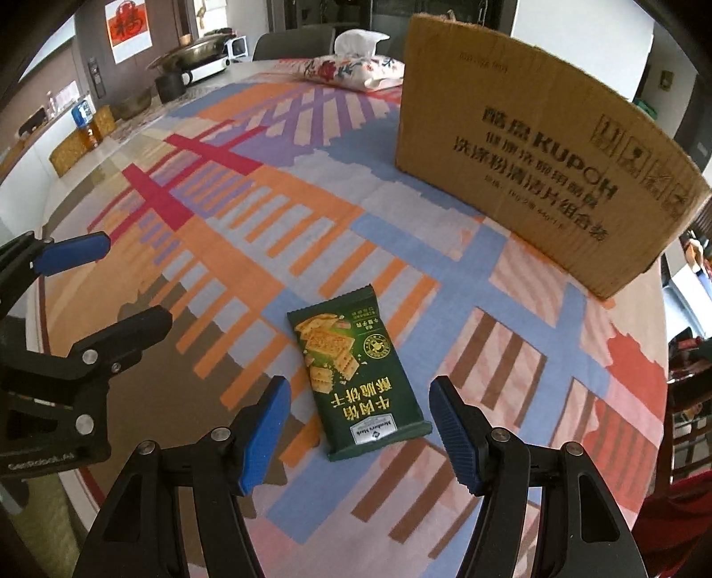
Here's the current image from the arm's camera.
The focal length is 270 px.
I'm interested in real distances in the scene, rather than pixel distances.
Determine the distance from pixel (191,244) to pixel (420,162).
It's about 20.2 cm.
From the camera's point of view, which is nearer: pixel (191,244) or pixel (524,446)?
Pixel (524,446) is in front.
closer one? pixel (420,162) / pixel (260,393)
pixel (260,393)
Range to pixel (319,522)?
Approximately 10.5 cm.
what is distance of pixel (503,264) to the camera
It's roughly 18.3 cm from the lens.
the depth at pixel (293,127)?
Close to 28.1 cm.
